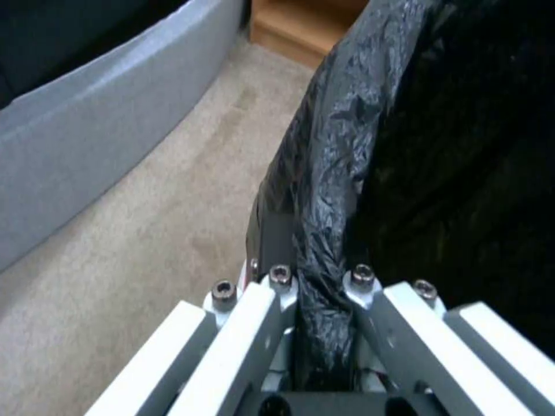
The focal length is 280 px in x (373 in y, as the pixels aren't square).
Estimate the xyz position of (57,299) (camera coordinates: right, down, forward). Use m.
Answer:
(-0.364, 0.113, 0.462)

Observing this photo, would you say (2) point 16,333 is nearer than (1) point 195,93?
Yes

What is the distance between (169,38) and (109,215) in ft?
0.971

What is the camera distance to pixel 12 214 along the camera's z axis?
0.439m

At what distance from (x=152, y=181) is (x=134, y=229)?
0.322 feet

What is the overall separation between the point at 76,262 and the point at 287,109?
0.575 meters

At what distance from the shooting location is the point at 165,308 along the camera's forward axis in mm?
483

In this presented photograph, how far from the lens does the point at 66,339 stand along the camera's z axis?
17.15 inches

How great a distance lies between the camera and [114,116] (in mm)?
525

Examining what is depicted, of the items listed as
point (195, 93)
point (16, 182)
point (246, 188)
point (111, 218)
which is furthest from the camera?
point (195, 93)

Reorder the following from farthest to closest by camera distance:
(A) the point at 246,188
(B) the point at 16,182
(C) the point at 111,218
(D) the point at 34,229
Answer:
(A) the point at 246,188, (C) the point at 111,218, (D) the point at 34,229, (B) the point at 16,182

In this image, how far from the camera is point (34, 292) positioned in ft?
1.516

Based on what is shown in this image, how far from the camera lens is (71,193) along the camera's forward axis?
0.512m

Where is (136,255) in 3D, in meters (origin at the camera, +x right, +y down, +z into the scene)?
(-0.262, 0.066, 0.523)

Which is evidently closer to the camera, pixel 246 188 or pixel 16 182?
pixel 16 182

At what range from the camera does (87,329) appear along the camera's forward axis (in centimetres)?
44.8

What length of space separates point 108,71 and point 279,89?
0.480 m

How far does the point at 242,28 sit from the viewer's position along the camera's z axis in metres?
0.958

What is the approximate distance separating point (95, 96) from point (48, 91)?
63 millimetres

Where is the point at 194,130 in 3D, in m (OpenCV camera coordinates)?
(-0.209, -0.145, 0.708)

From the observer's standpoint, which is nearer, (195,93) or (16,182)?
(16,182)

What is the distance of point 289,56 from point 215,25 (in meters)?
0.299

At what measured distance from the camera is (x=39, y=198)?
1.523 feet
